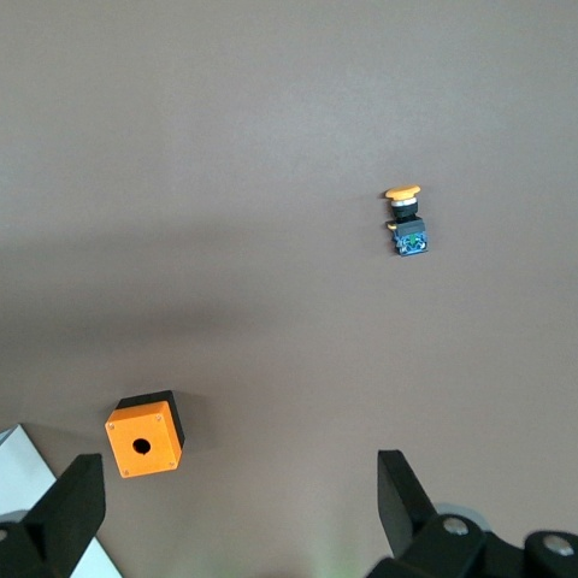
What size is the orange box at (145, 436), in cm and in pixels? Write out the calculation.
Real size ≈ 9.8 cm
Edge pixels: (136, 397), (155, 473)
Size in pixels = √((155 - 136)² + (473 - 397)²) = 78 px
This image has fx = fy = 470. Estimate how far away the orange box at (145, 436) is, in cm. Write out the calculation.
Depth = focal length · real size / size in pixels = 470 · 9.8 / 78 = 59.1 cm
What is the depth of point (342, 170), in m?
0.548
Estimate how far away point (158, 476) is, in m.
0.643
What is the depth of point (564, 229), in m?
0.568
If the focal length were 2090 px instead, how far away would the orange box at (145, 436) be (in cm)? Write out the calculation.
Depth = focal length · real size / size in pixels = 2090 · 9.8 / 78 = 262.6 cm
